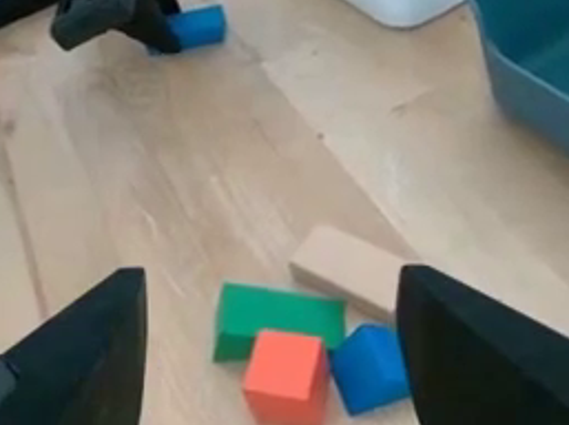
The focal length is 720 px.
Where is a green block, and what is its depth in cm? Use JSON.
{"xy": [253, 308], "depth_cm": 34.2}
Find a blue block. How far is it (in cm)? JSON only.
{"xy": [366, 364], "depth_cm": 30.9}
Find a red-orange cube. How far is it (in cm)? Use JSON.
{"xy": [288, 370], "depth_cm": 30.3}
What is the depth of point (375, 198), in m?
0.392
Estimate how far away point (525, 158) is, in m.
0.382
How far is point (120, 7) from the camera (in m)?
0.443
